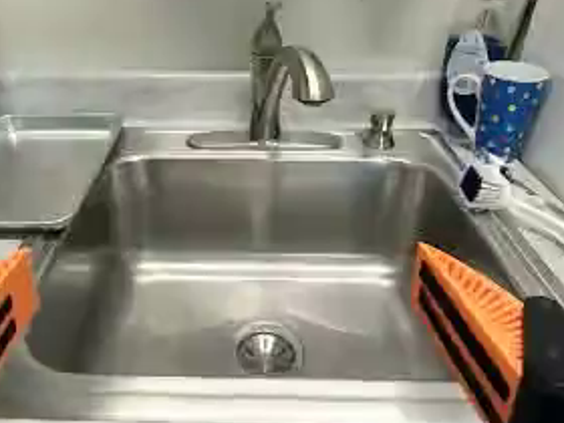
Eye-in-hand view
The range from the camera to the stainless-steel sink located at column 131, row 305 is 0.775 m.
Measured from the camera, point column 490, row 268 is 0.643 m away.
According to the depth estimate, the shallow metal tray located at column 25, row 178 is 0.693 m from the camera.
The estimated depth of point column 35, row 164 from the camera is 0.729 m.
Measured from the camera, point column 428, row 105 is 0.894 m away.
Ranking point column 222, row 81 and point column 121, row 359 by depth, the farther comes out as point column 222, row 81.
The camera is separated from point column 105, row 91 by 0.818 m.
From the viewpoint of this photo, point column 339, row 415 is 0.439 m away.
